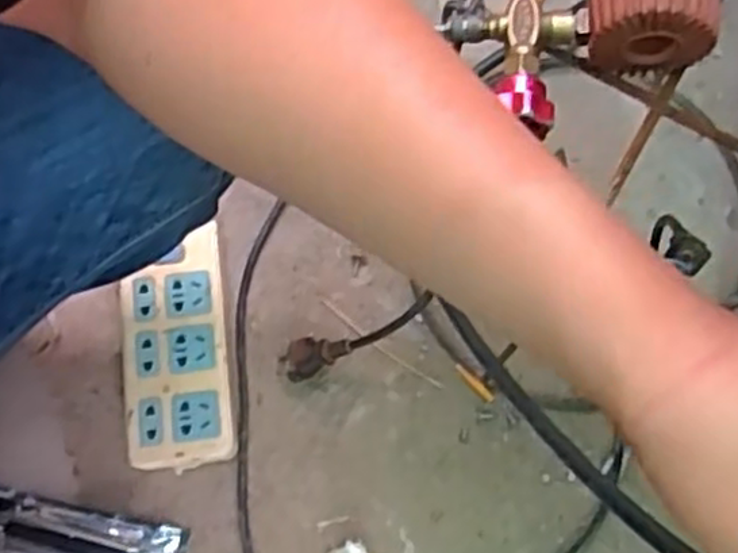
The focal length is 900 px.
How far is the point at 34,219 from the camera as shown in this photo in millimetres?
387

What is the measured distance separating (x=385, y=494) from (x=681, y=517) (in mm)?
455

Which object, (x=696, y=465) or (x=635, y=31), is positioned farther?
(x=635, y=31)

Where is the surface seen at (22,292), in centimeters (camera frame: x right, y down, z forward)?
(-15.6, 0.7, 41.0)

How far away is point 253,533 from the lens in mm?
663

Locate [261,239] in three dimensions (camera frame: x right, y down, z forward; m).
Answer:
(-0.086, -0.030, 0.723)

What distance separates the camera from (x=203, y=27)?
10.79 inches

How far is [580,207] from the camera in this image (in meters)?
0.24

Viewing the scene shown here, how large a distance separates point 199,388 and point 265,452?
7.1cm

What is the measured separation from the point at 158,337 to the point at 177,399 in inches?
1.90

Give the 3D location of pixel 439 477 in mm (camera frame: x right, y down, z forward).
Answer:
(53, 150, 679)

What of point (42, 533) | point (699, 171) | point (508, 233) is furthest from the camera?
point (699, 171)

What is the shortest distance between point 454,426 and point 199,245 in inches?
9.29

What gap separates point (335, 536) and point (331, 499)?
0.03 meters

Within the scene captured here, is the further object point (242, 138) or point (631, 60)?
point (631, 60)

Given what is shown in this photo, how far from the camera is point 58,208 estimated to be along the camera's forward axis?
1.267 ft

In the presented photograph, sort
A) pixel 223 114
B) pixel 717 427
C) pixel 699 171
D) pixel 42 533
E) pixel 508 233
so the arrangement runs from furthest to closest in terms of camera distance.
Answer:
1. pixel 699 171
2. pixel 42 533
3. pixel 223 114
4. pixel 508 233
5. pixel 717 427

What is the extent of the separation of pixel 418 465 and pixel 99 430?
0.792 feet

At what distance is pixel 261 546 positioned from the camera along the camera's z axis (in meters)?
0.66

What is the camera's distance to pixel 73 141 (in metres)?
0.37

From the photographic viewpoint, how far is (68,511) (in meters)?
0.67

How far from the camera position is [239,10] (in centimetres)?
27.0
